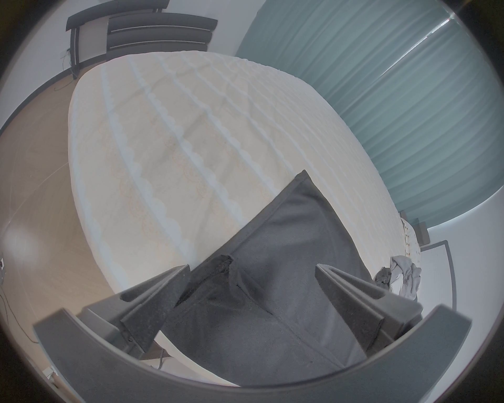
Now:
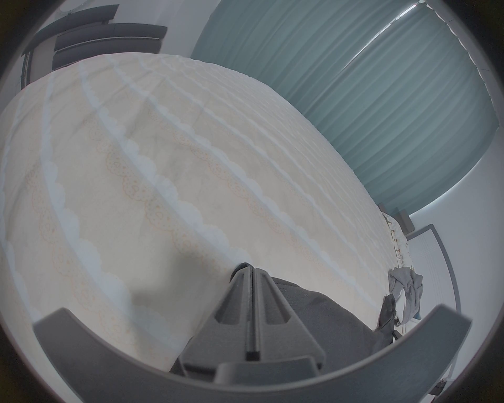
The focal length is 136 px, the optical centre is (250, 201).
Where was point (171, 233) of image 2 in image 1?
[274, 157]
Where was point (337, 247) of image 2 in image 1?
[345, 201]
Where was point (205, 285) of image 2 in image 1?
[284, 178]
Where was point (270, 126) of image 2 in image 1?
[311, 123]
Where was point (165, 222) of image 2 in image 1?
[271, 153]
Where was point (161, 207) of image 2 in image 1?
[269, 148]
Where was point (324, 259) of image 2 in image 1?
[335, 199]
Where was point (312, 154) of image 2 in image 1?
[339, 147]
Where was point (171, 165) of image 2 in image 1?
[270, 134]
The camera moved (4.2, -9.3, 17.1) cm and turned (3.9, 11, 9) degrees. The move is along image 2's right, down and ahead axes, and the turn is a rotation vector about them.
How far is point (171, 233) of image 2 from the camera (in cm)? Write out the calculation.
In image 1: (274, 157)
Lens distortion: too large to triangulate
Estimated depth ≈ 9.1 cm
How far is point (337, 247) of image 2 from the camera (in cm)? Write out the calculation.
In image 1: (345, 201)
Lens distortion: too large to triangulate
Estimated depth ≈ 20.6 cm
